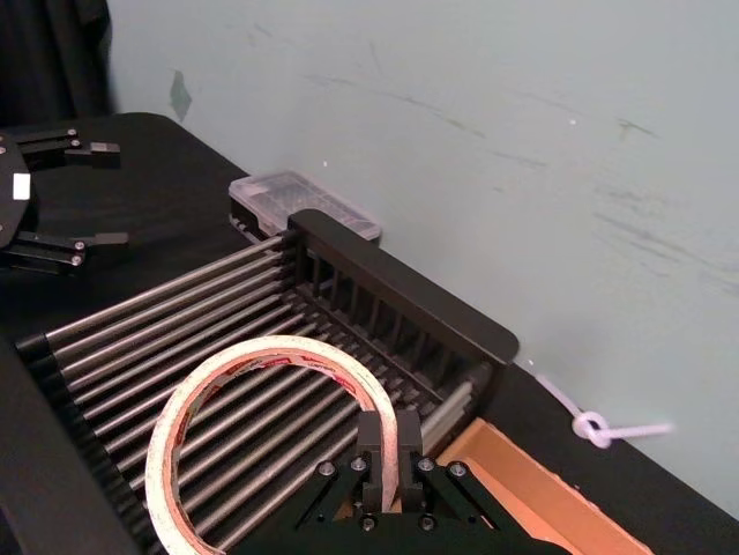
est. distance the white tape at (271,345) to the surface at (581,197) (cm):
23.4
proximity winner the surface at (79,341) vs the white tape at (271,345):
white tape at (271,345)
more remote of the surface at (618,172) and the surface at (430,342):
surface at (430,342)
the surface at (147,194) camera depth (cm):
54.6
